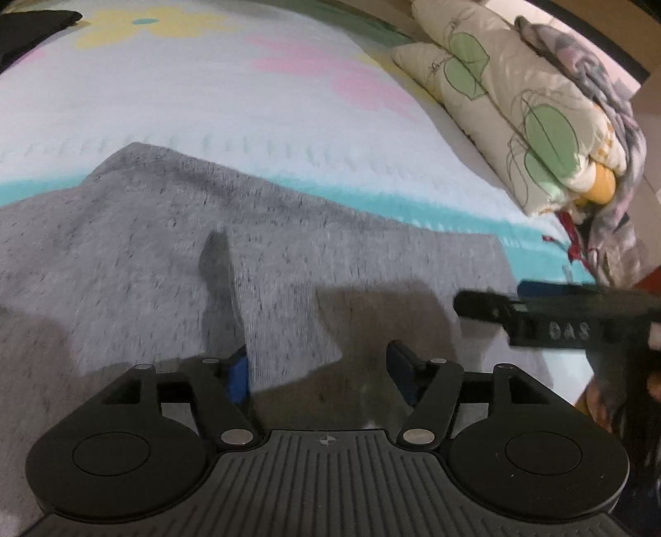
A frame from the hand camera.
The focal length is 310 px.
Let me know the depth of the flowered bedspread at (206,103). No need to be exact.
About 24 centimeters from the camera.
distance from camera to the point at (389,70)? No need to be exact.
Roughly 57 centimeters from the viewpoint.
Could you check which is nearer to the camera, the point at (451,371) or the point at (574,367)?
Should be the point at (451,371).
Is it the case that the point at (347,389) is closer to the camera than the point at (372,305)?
yes
